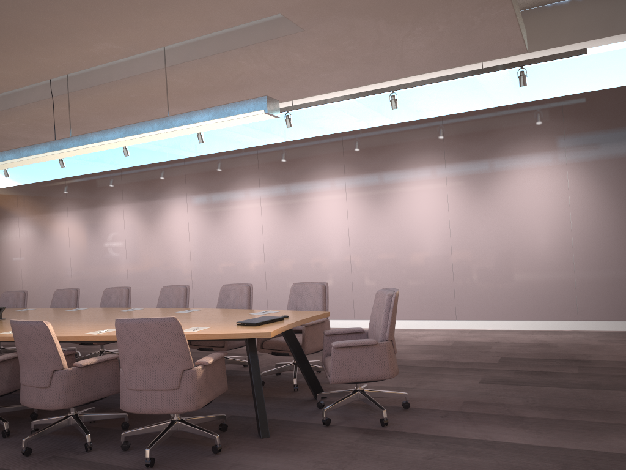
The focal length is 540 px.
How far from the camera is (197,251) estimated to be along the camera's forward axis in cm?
970

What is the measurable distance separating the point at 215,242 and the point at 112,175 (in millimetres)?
2767

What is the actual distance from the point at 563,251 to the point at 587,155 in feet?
4.16

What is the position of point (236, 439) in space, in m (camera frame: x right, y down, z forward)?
(-0.54, 1.45, 3.86)

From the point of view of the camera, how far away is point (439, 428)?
12.5ft

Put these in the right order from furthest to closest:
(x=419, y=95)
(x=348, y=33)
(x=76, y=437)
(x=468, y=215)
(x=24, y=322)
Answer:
(x=419, y=95)
(x=468, y=215)
(x=348, y=33)
(x=76, y=437)
(x=24, y=322)

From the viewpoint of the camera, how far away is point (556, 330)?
709 centimetres

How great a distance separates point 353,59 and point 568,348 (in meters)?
3.92

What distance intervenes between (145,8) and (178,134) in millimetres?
1193

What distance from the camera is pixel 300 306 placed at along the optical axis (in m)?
5.59

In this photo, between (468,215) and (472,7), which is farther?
(468,215)

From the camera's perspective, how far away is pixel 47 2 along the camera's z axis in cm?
366

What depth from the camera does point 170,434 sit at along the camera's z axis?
3.68 metres

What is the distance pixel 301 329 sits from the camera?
5567mm

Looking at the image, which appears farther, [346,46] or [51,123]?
[51,123]

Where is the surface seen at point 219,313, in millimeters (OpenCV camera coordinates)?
(-888, 743, 5129)

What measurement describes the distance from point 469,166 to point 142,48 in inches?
187

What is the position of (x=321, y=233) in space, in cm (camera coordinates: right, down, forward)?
(13, -2, 861)

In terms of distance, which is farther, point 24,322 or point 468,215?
point 468,215

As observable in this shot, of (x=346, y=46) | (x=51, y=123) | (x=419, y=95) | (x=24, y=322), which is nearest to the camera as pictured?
(x=24, y=322)

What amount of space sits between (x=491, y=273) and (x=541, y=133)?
1973 mm

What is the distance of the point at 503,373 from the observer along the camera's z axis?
17.0 ft

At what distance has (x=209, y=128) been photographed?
184 inches
